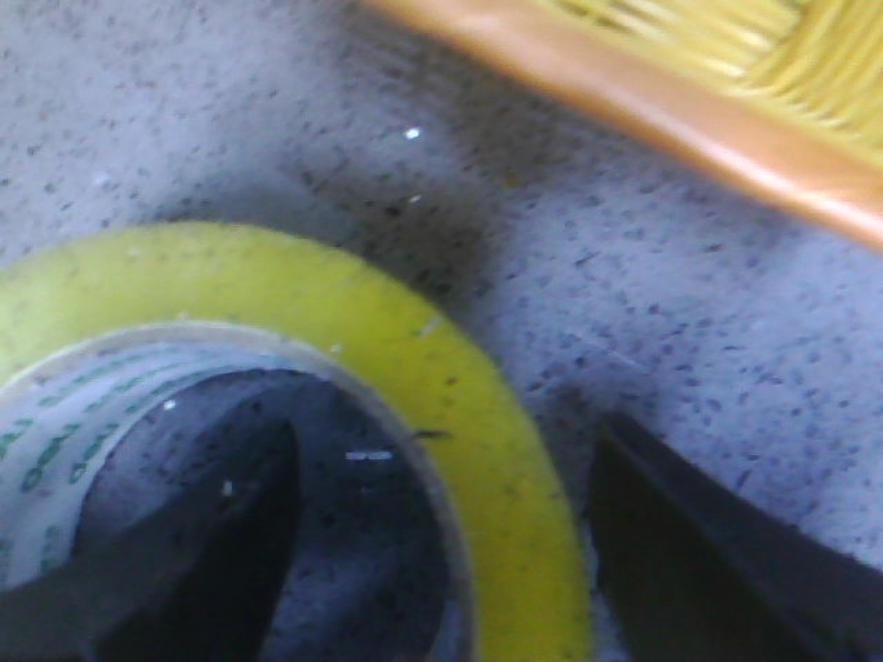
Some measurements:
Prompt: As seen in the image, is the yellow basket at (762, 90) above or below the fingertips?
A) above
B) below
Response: A

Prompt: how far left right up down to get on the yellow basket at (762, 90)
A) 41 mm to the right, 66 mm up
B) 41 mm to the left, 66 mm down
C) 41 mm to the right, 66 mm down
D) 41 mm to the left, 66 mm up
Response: A

